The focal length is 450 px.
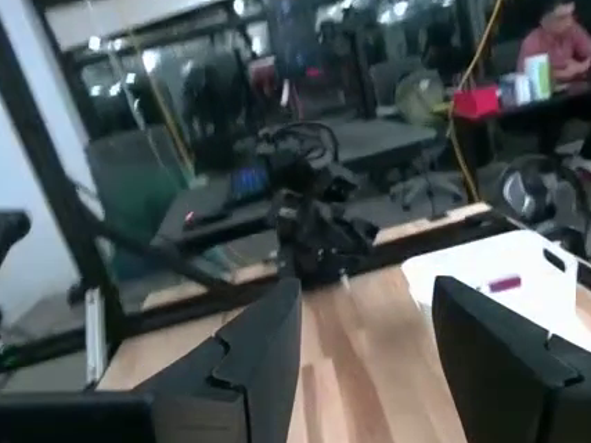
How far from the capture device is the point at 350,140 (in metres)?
1.351

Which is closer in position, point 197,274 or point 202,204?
point 197,274

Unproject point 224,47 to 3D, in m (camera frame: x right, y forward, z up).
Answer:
(-0.495, 3.217, 1.236)

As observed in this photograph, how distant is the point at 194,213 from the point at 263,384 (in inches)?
44.96

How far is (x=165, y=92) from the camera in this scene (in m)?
3.318

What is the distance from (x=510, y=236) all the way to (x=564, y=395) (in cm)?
61.6

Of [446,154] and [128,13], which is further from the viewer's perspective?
[128,13]

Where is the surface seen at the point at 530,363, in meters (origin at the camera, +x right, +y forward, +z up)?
(0.034, 0.062, -0.020)

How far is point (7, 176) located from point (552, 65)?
121.64 inches

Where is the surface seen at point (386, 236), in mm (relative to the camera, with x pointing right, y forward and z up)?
(189, 910, -30)

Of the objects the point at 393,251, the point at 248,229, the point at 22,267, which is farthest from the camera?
the point at 22,267

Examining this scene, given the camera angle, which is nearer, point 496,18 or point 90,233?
point 90,233

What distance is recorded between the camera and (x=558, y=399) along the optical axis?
5.5 cm

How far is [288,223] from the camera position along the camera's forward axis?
1.963 ft

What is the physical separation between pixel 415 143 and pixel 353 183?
0.553 m

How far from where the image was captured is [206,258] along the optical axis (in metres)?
1.074

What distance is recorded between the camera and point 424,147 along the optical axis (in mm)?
1162

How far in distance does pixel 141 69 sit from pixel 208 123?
59.1cm

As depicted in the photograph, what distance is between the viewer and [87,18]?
10.429 feet

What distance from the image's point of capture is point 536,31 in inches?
104.25

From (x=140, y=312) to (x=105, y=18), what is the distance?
298.7 centimetres

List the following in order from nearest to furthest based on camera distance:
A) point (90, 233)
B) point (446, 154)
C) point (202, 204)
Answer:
point (90, 233) < point (202, 204) < point (446, 154)

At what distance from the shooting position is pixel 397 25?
3121mm
